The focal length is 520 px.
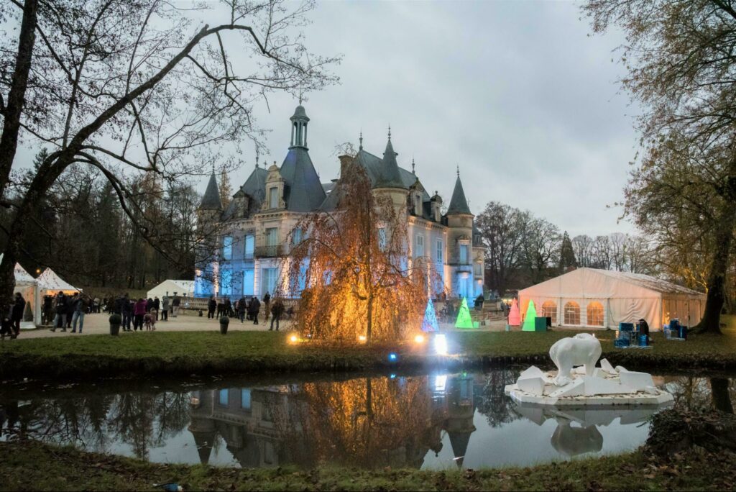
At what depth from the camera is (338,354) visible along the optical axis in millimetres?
14453

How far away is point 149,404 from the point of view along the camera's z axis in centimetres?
1020

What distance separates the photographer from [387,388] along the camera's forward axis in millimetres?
12109

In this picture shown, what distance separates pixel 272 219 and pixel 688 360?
27912 mm

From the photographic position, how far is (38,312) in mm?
21125

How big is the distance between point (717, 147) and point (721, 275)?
5153 mm

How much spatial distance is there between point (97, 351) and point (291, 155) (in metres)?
28.6

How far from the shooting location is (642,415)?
980 centimetres

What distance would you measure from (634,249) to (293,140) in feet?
82.7

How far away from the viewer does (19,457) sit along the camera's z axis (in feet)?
19.4

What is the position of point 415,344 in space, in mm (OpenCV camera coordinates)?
(1505, 3111, 16359)

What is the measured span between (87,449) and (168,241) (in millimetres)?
3208

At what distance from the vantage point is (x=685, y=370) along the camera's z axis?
601 inches

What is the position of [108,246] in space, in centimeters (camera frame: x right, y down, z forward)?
(-955, 1, 1909)

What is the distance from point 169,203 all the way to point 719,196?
1983cm

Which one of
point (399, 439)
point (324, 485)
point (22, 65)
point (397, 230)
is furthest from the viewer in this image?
point (397, 230)

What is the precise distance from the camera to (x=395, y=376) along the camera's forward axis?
44.7ft

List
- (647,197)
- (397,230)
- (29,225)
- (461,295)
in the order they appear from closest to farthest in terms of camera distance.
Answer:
(29,225), (397,230), (647,197), (461,295)

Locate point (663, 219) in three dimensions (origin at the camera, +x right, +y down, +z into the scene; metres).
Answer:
(12.40, -1.10, 21.78)

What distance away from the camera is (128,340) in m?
15.4

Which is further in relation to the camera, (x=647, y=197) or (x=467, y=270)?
(x=467, y=270)

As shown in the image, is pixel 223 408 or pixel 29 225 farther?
pixel 29 225

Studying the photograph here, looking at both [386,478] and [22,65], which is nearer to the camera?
[386,478]
